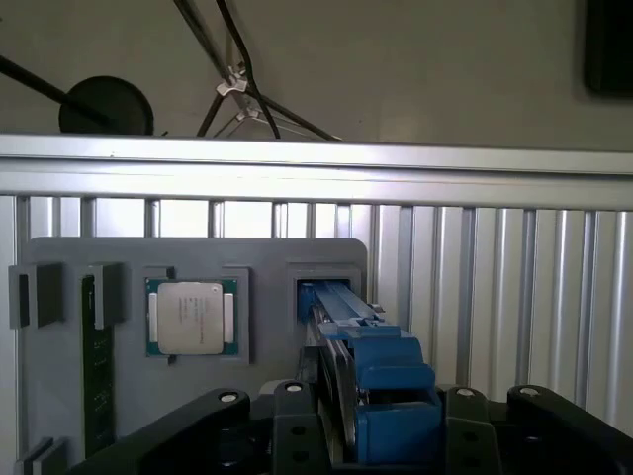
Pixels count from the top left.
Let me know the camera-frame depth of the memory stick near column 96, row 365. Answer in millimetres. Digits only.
219

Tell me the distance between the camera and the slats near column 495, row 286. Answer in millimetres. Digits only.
250

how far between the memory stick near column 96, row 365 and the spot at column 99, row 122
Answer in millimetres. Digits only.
969

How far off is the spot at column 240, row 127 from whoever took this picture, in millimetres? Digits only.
981

